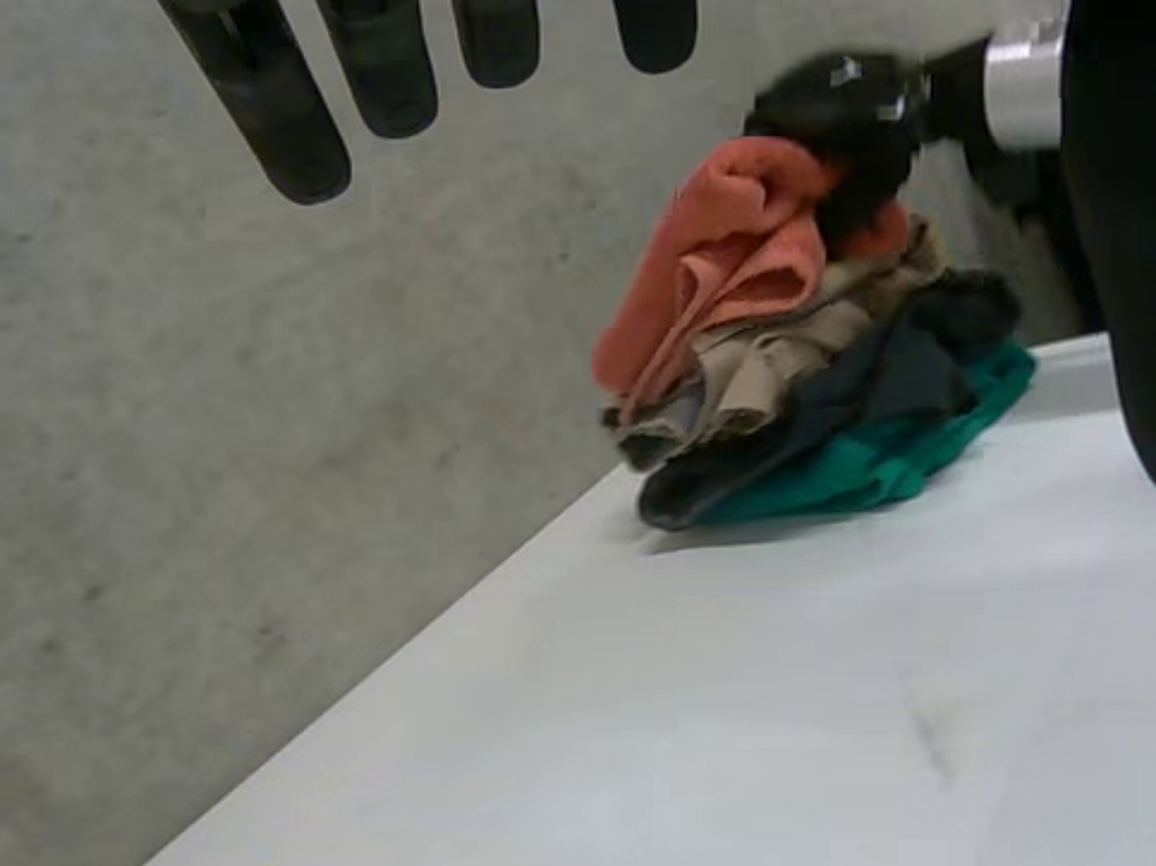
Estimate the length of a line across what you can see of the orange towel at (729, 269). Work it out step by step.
Real span ≈ 17.2 cm
Endpoints: (667, 392), (794, 143)
Apparent span = √((794 - 667)² + (392 - 143)²) = 280 px
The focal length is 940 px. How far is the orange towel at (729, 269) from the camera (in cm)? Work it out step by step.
Depth = focal length · real span / apparent span = 940 · 17.2 / 280 = 57.7 cm
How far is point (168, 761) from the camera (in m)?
0.627
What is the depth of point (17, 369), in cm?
60.0
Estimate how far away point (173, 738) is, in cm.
63.1
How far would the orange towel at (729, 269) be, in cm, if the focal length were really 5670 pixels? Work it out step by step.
Depth = focal length · real span / apparent span = 5670 · 17.2 / 280 = 348.3 cm
